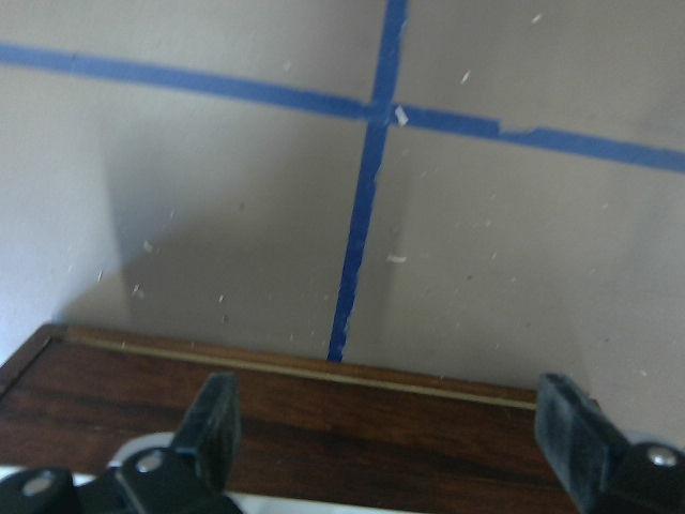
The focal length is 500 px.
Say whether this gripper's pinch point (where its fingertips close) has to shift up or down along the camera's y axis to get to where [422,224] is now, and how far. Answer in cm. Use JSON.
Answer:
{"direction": "up", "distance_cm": 5.5}

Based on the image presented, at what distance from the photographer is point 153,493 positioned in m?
0.087

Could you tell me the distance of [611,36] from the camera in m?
0.207

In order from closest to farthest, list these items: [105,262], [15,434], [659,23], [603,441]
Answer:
[603,441] < [659,23] < [15,434] < [105,262]

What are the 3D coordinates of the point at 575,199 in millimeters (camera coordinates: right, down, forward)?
(110, -27, 246)

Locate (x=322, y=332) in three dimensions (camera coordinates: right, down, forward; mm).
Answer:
(-18, 47, 306)

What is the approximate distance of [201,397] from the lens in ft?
0.418

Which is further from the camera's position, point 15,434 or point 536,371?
point 536,371

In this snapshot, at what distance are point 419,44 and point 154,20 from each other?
4.56 inches

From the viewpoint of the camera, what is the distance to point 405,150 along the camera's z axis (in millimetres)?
240

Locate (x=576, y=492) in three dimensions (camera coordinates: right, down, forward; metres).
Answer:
(0.053, 0.056, 0.117)

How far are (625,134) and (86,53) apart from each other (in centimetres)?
24.9

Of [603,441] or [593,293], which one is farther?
[593,293]

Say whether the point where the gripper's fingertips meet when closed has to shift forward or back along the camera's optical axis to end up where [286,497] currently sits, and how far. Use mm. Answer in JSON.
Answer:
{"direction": "forward", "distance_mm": 78}

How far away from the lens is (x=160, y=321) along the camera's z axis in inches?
12.26

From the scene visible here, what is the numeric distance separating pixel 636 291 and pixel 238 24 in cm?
24.2

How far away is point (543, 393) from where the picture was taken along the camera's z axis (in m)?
0.138

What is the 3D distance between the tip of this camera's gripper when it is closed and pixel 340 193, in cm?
12.0

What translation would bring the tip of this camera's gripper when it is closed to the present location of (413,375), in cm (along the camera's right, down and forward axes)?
(2.8, 3.7, 15.6)

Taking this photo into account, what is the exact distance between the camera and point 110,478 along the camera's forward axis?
9.6 centimetres

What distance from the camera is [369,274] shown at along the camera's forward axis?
281mm

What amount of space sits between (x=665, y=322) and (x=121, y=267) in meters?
0.312

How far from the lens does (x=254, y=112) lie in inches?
9.32

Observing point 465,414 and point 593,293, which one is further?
point 465,414

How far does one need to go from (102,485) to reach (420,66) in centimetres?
19.4

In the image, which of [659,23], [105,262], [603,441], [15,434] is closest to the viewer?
[603,441]

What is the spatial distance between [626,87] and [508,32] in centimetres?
5.8
